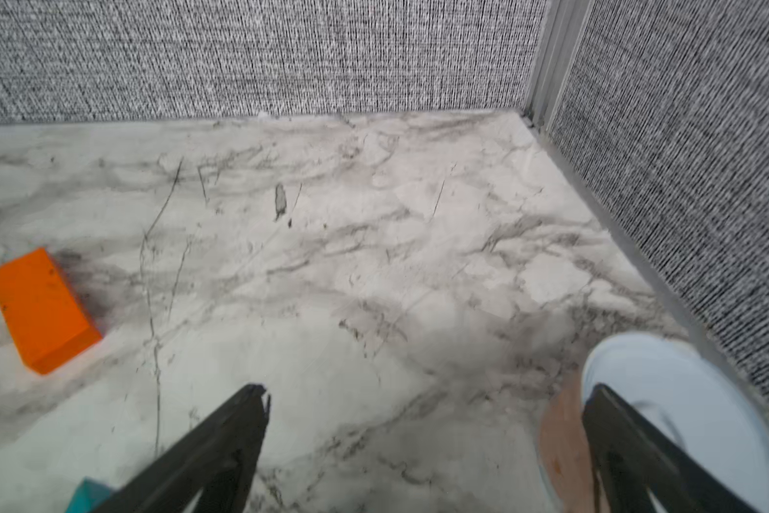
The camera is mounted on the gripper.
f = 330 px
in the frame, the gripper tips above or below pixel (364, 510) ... above
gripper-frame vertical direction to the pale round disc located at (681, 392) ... down
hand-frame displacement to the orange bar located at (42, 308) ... 23 centimetres left / 4 centimetres down / 9 centimetres forward
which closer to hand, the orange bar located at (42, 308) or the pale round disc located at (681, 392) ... the pale round disc
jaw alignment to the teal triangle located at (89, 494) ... 14 centimetres left / 6 centimetres down
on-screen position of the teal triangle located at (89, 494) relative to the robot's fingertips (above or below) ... below
